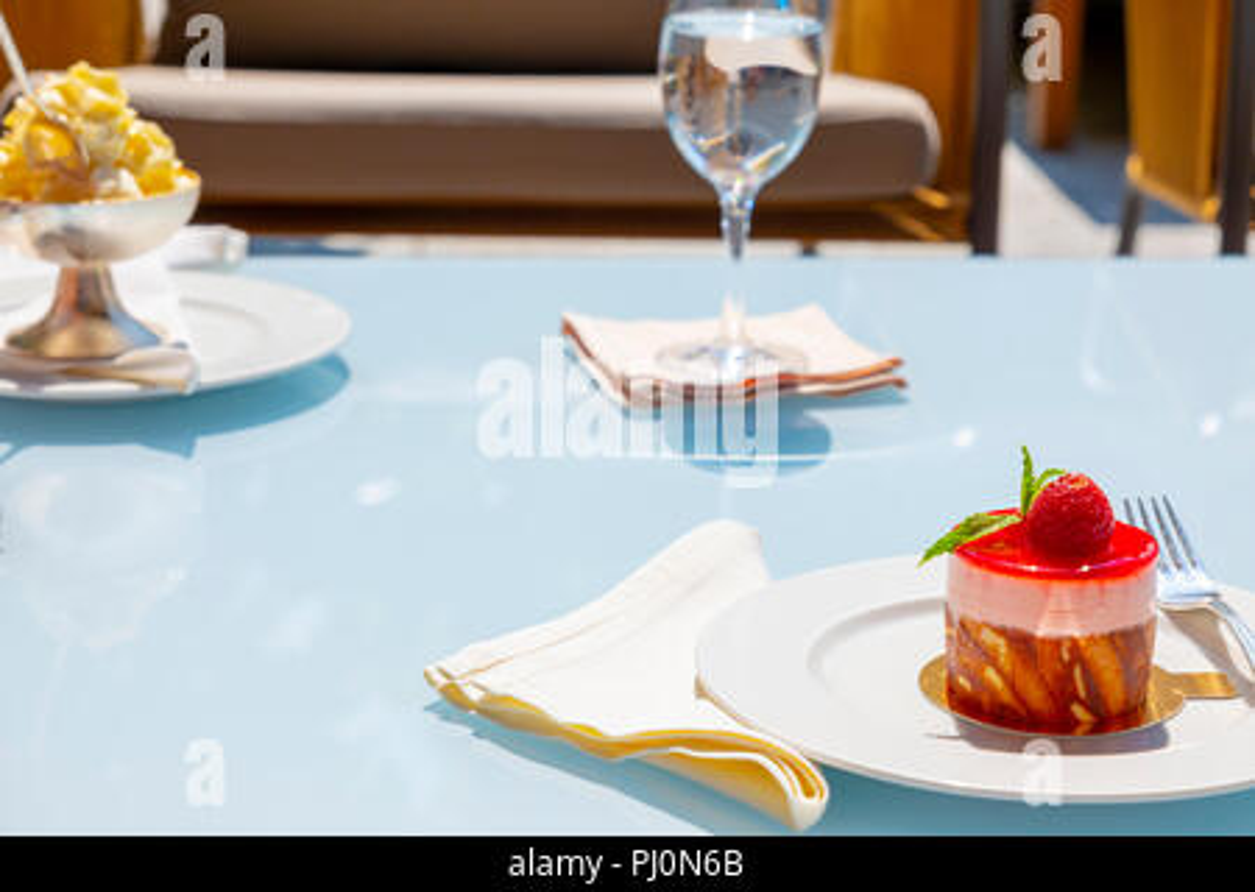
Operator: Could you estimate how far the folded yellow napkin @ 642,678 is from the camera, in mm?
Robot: 953
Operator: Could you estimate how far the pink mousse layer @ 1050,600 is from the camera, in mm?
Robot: 897
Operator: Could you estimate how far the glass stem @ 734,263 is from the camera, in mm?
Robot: 1363
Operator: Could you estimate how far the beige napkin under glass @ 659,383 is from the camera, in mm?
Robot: 1293
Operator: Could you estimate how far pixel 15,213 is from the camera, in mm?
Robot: 1263
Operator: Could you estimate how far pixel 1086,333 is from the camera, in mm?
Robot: 1443
